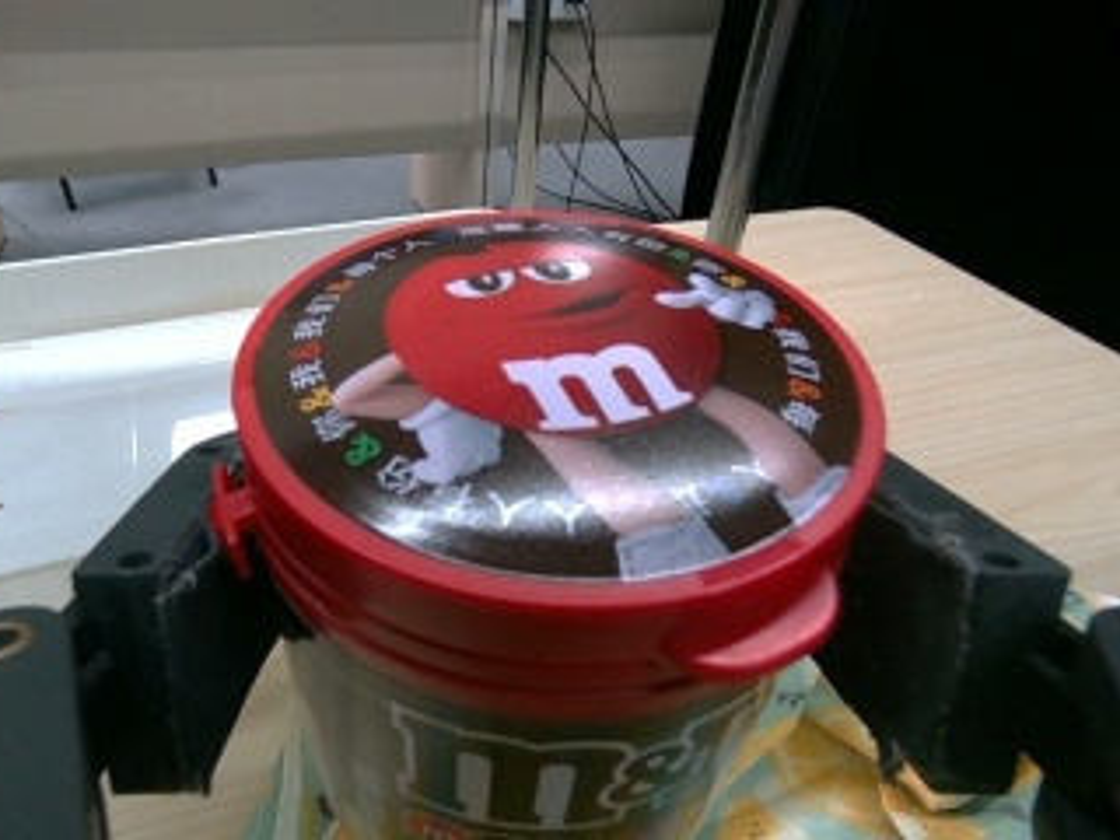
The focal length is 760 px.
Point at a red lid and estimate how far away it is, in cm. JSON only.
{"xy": [561, 411], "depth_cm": 7.1}
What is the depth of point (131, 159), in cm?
162.0
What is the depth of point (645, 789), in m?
0.072
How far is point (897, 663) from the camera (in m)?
0.077
